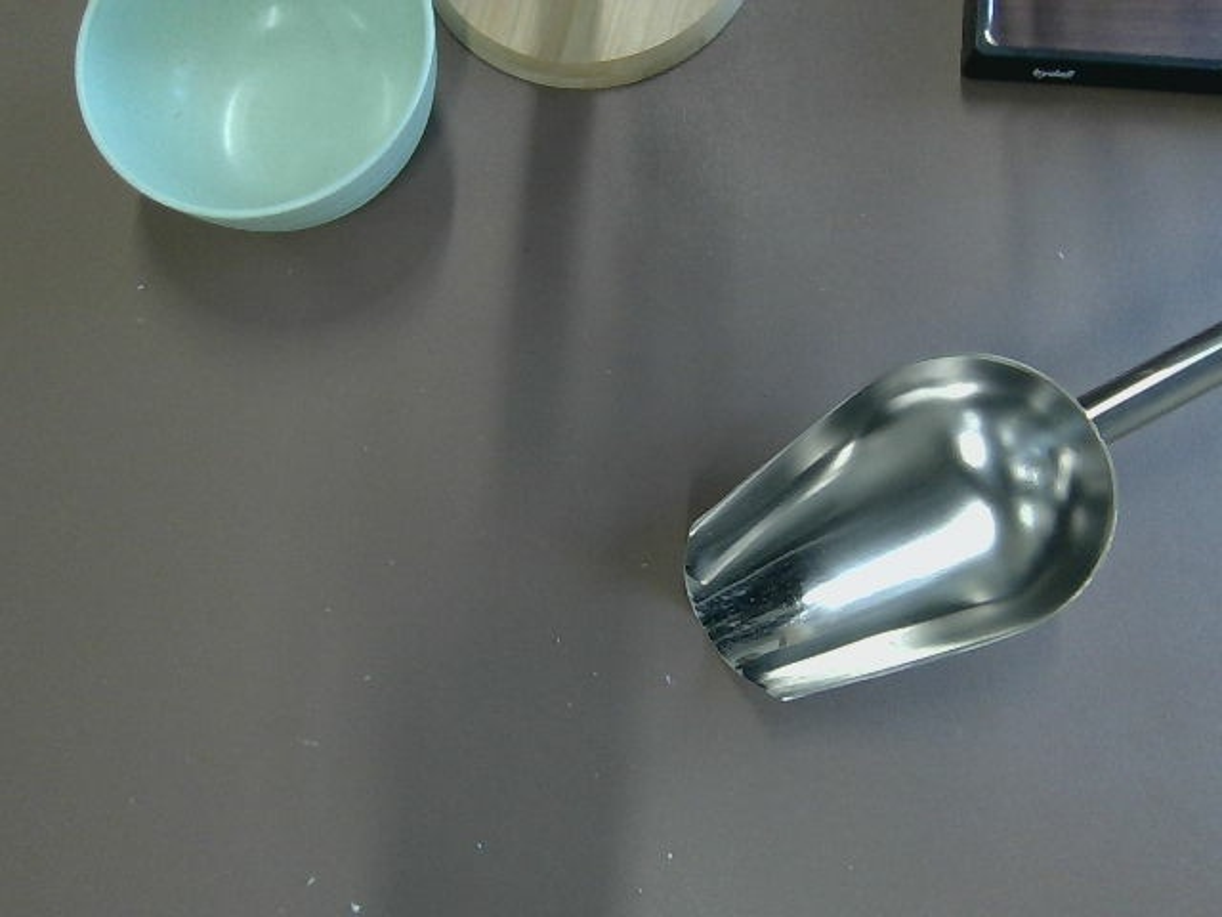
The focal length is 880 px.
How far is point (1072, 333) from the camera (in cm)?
34.5
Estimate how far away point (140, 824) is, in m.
0.337
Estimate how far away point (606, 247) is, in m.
0.361
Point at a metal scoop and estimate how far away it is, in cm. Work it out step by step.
Pixel: (940, 514)
Endpoints: (927, 362), (1005, 636)
Apparent size = sqrt((1005 - 927)^2 + (636 - 362)^2) = 285 px
True size ≈ 9.6 cm
Distance from the camera = focal length * true size / apparent size = 880 * 9.6 / 285 = 29.6 cm
